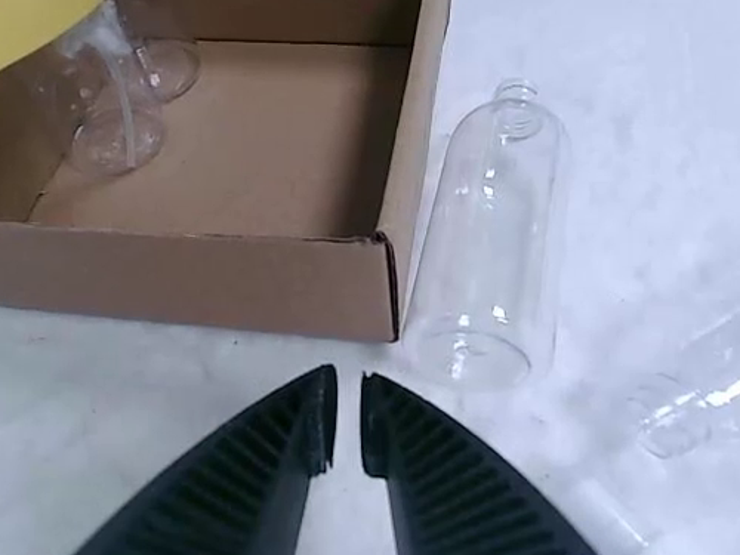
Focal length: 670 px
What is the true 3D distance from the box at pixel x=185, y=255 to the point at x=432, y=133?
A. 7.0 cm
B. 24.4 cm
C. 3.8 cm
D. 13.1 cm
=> D
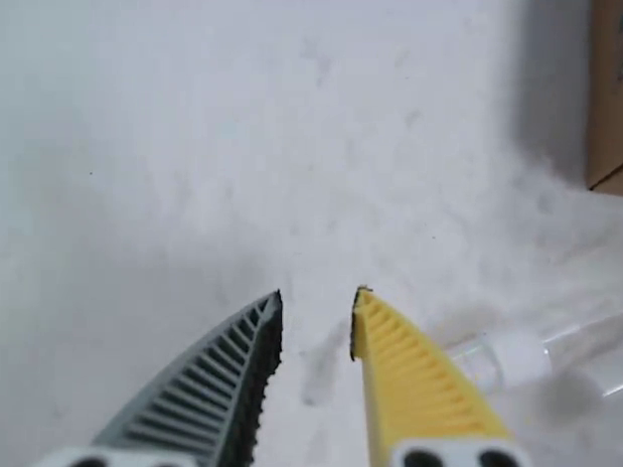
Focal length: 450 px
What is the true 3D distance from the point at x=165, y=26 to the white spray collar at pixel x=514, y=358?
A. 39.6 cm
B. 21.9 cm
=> B
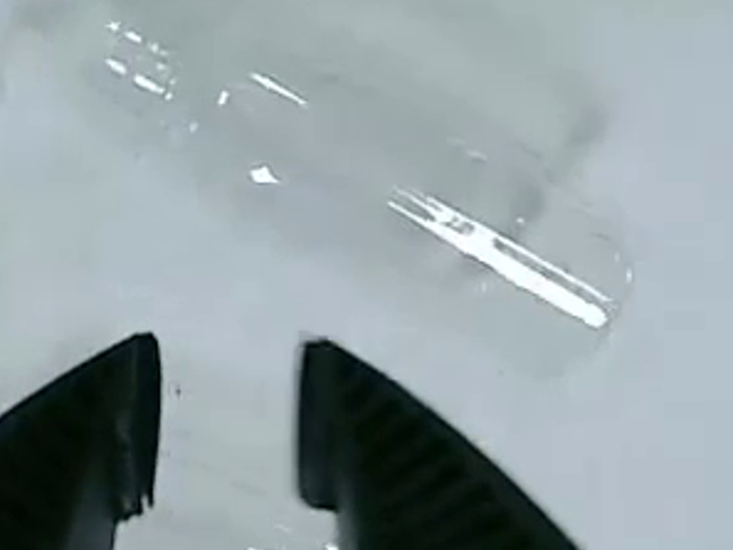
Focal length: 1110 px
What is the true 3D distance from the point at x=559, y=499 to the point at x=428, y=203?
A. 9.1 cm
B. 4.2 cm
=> A
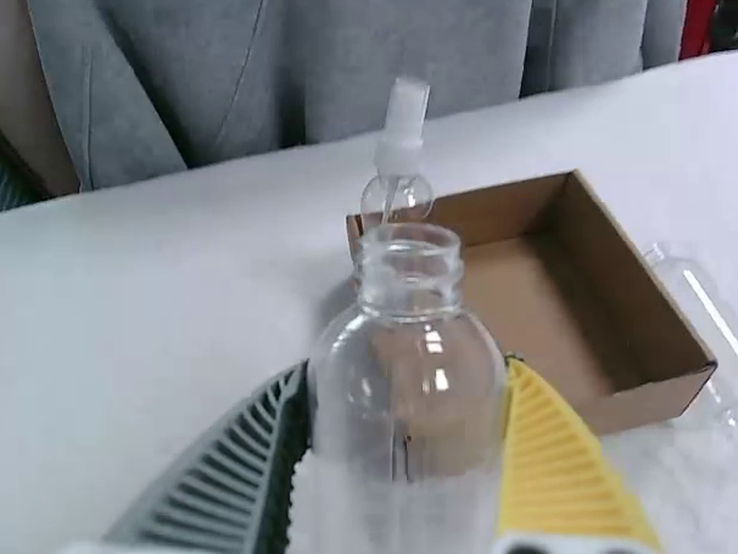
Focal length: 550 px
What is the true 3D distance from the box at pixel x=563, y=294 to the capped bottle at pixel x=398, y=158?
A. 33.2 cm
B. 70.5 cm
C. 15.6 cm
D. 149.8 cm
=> C
